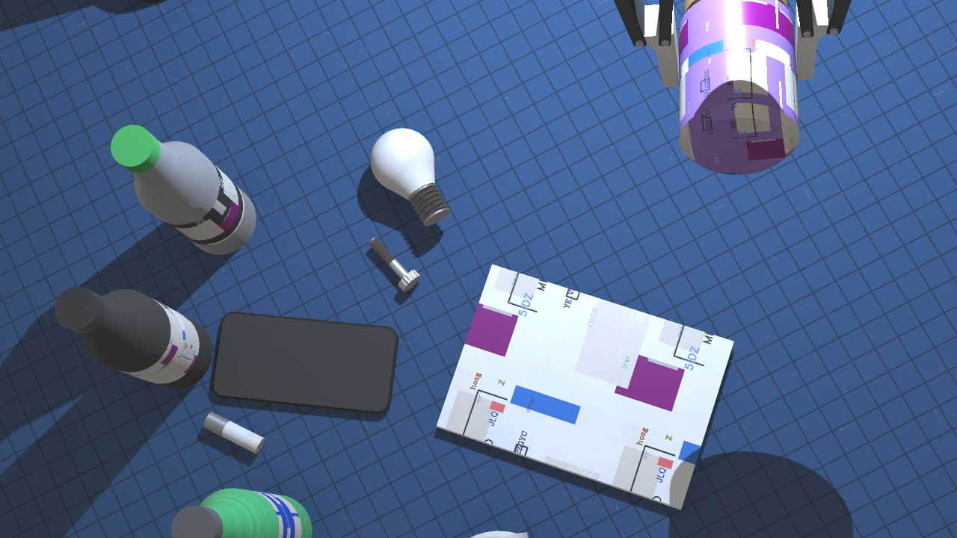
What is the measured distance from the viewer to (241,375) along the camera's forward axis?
1.18 meters

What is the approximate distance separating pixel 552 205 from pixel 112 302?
1.234 ft

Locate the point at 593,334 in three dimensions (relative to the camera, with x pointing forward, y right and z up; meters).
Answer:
(1.155, 0.093, -0.053)

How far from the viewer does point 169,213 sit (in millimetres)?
1066

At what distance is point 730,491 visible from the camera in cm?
113.0

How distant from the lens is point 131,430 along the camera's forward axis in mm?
1185

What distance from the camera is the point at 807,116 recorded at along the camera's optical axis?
1182mm

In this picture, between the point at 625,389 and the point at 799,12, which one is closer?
the point at 799,12

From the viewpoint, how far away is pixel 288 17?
1242mm

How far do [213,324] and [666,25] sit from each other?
0.53m

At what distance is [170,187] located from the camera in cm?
104.1

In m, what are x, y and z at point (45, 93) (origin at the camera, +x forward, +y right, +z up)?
(1.250, -0.380, 0.154)

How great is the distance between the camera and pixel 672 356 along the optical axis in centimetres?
114.5

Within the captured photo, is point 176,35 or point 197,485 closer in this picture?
point 197,485

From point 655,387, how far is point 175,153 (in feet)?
1.37

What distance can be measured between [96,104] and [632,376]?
1.711ft
